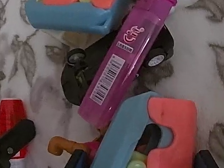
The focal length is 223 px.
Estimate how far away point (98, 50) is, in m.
0.134
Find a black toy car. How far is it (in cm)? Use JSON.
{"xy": [77, 72], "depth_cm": 13.5}
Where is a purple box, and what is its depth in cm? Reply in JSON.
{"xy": [128, 54], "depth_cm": 10.9}
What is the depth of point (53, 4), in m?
0.124
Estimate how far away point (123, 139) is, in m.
0.105
